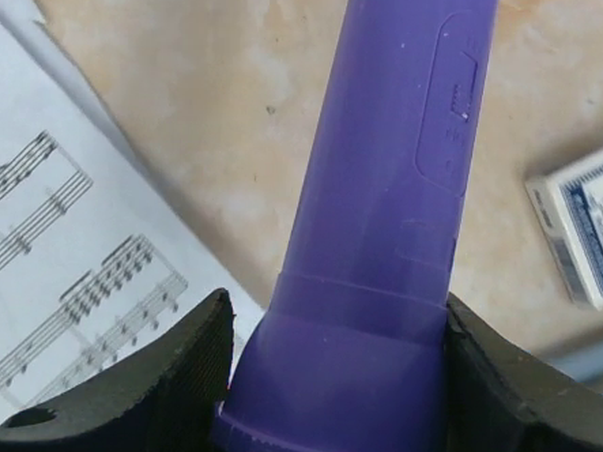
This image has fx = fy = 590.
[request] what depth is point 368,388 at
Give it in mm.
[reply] Roughly 97 millimetres from the viewpoint.
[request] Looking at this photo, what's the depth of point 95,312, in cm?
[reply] 23.4 centimetres.
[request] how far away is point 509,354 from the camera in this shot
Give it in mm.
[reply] Roughly 100 millimetres from the viewpoint.
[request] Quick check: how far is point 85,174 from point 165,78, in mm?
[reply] About 50 millimetres apart.
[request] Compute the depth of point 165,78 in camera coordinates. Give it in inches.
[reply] Approximately 9.4 inches.
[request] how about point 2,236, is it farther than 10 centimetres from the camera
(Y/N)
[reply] Y
